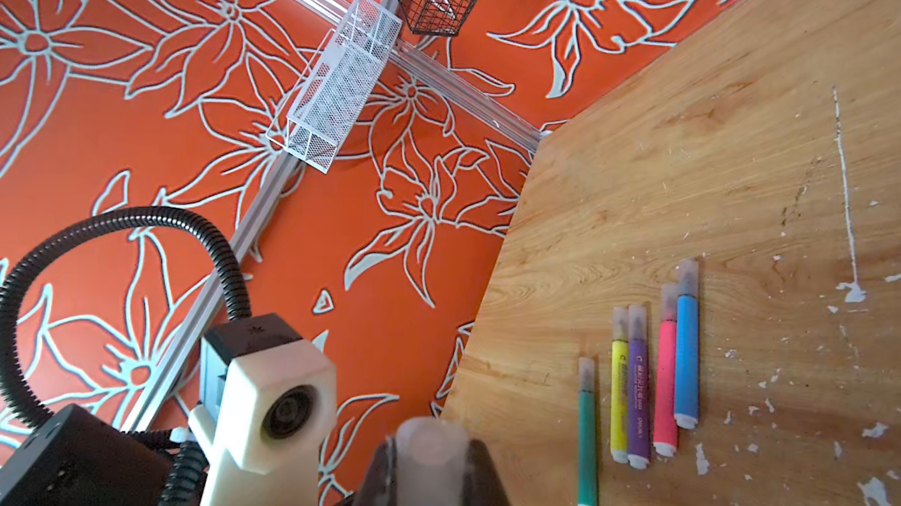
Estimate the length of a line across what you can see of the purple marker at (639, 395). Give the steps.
True size ≈ 13.4 cm
Opposite edges: (639, 306), (639, 468)
Size in the image = 468 - 306 = 162 px
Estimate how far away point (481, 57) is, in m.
0.822
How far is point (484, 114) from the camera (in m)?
0.917
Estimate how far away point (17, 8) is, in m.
0.692
